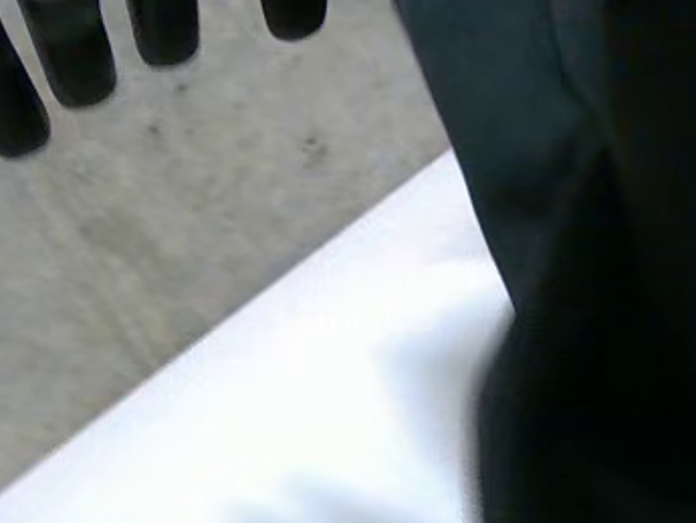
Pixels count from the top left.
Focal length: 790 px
Is the camera closer to the surface at <366, 491> than to the surface at <190, 471>?
a. Yes b. No
Answer: a
Is the camera closer to the surface at <122, 362> than to the surface at <362, 421>?
a. Yes b. No
Answer: b
Is the camera closer to the surface at <152, 299> than to the surface at <384, 7>?
a. No b. Yes
Answer: b
What distance is there between the surface at <152, 299> and the surface at <190, 471>?
a. 43.4 centimetres b. 10.2 centimetres c. 4.9 centimetres d. 21.0 centimetres
Answer: d
Tell me how far it is between the surface at <362, 421> and the surface at <259, 99>.
a. 116.2 centimetres b. 18.7 centimetres c. 63.2 centimetres d. 34.4 centimetres
Answer: d
Camera distance of the surface at <259, 99>?
a. 63.4 centimetres b. 91.8 centimetres c. 43.8 centimetres d. 30.3 centimetres
Answer: a
How far does the surface at <366, 491> sit from the surface at <122, 362>?
a. 16.9 centimetres b. 31.4 centimetres c. 4.9 centimetres d. 9.1 centimetres
Answer: b
